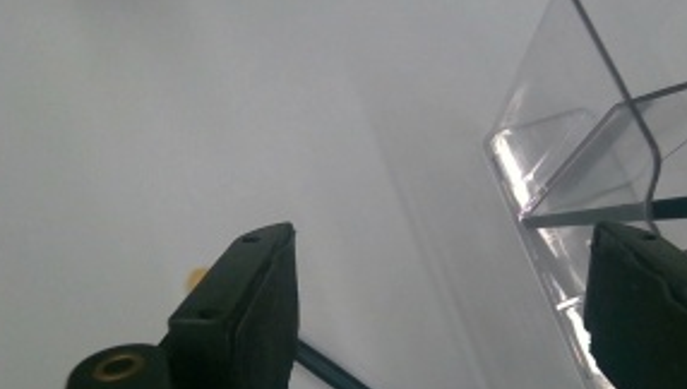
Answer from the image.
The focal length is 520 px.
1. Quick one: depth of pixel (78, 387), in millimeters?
63 millimeters
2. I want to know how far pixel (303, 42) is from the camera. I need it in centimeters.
26.0 centimeters
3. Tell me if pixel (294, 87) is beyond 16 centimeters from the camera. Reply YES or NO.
YES
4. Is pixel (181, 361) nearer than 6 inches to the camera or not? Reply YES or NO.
YES
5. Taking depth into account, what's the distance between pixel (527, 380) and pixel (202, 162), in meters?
0.166 meters
